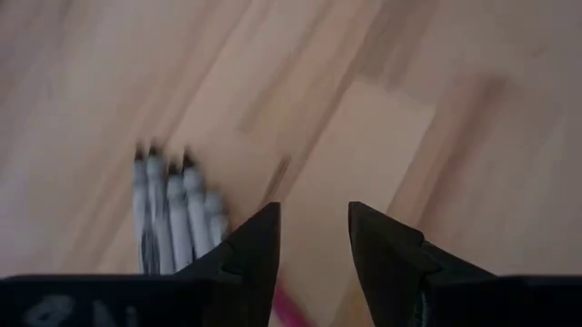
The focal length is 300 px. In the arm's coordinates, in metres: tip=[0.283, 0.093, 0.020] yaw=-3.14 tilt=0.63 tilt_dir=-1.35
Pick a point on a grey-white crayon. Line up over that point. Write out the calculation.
Grey-white crayon: pixel (155, 163)
Going straight down, the gripper lands at: (324, 222)
Gap right in the image ≈ -0.086 m
Gap up in the image ≈ 0.031 m
Image right, in the arm's axes = (cos(yaw), sin(yaw)) = (cos(-3.14), sin(-3.14)) = (-1.000, -0.002)
Image up, in the arm's axes = (-sin(yaw), cos(yaw)) = (0.002, -1.000)
Move = gap right * image right + gap up * image up = -0.086 * (-1.000, -0.002) + 0.031 * (0.002, -1.000) = (0.086, -0.031) m
New position = tip + move = (0.283, 0.093) + (0.086, -0.031) = (0.369, 0.062) m
Distance to move = sqrt(0.086^2 + (-0.031)^2) = 0.091 m
Already lined up (within 0.02 m)? 0.091 >= 0.02, so no
